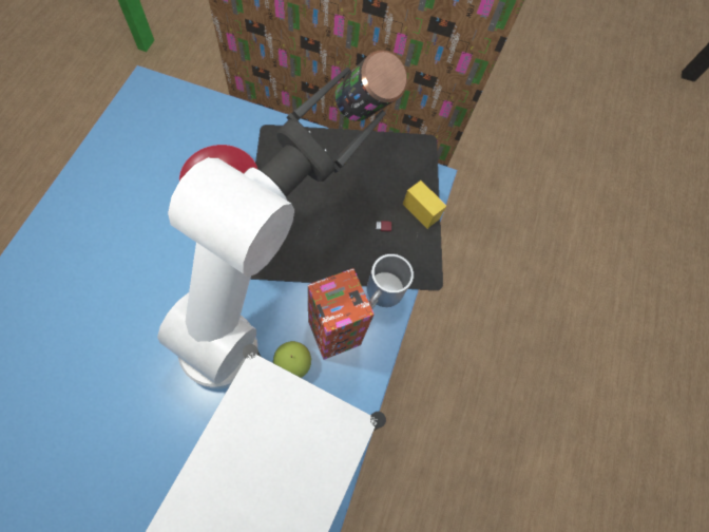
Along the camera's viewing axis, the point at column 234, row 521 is 19.9 in out.
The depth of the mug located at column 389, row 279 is 34.2 in.
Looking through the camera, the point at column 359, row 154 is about 38.4 in away.
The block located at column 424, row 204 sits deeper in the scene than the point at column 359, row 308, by 9.1 in.
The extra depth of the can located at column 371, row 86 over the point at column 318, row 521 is 6.0 in.
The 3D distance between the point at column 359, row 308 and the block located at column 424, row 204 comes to 12.4 in.
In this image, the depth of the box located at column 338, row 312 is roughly 25.4 in.
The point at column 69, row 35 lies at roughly 86.6 in from the camera.
